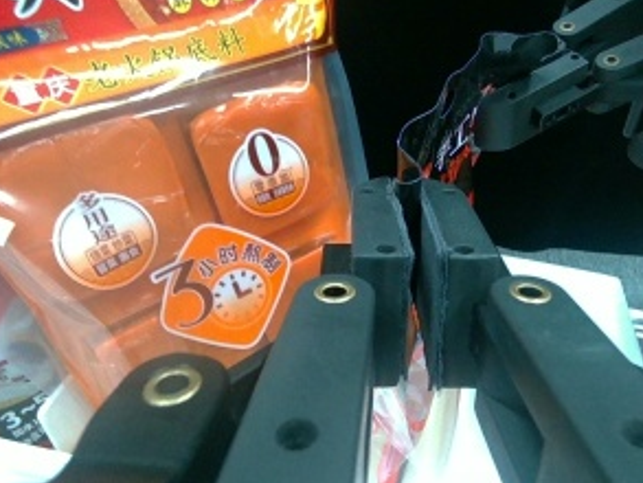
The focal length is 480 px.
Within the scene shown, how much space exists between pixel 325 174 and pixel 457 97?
8.5 cm

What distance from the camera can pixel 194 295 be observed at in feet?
0.67

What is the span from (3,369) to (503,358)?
0.721ft

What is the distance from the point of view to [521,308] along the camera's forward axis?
0.07 m

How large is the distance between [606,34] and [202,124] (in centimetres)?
16.1

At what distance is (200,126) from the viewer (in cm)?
18.9

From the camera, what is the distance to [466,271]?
81mm

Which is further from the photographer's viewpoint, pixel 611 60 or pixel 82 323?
pixel 82 323

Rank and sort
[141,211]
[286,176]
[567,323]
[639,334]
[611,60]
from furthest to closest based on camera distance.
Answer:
[639,334] → [286,176] → [141,211] → [611,60] → [567,323]

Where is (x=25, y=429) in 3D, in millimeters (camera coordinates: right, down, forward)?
(-133, 85, 230)

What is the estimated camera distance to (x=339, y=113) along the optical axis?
22.1 cm

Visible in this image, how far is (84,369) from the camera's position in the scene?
20.0 cm

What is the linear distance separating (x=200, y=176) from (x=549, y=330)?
6.16 inches

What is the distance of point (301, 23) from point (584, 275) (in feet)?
0.95

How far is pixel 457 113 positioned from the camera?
14.7 centimetres

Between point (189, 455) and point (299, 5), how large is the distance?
0.19 meters

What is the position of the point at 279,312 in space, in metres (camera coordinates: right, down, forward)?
(-0.019, 0.033, 0.226)

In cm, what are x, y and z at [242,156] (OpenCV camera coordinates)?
(-3.2, -3.5, 19.9)

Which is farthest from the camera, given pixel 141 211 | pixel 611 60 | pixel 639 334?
pixel 639 334

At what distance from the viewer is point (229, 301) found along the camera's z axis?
0.697 ft

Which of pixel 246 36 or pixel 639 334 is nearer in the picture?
pixel 246 36

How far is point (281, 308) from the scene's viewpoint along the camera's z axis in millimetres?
226

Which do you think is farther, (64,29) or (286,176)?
(286,176)
